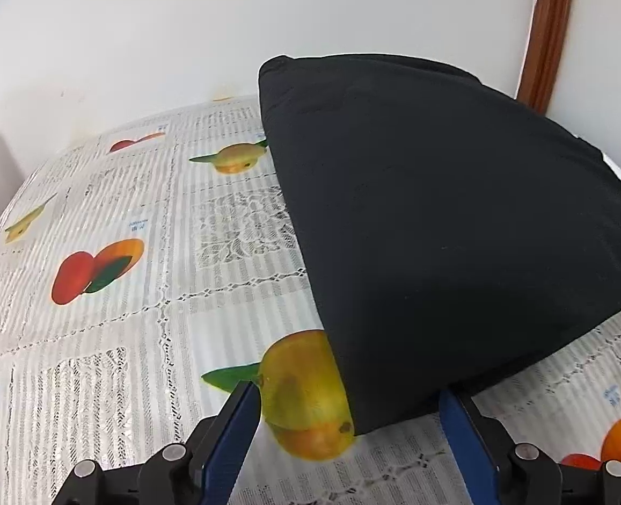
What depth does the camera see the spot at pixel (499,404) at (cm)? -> 12.0 cm.
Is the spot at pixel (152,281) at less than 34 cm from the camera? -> Yep.
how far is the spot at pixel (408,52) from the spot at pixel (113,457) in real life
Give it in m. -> 0.651 m.
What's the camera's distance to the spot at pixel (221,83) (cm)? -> 46.1 cm.
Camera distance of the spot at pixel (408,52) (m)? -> 0.500 m.
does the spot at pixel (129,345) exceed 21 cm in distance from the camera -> Nope.
